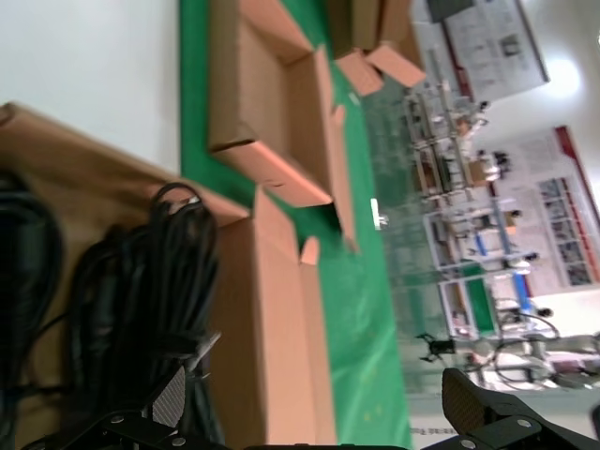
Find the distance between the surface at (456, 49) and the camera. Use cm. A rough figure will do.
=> 498 cm.
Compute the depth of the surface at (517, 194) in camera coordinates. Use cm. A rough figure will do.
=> 456 cm.
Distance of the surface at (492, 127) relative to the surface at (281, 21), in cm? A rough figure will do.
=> 506 cm.
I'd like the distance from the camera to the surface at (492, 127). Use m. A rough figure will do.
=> 4.78 m.
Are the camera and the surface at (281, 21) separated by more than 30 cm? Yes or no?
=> Yes.
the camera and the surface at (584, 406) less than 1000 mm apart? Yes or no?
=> No.
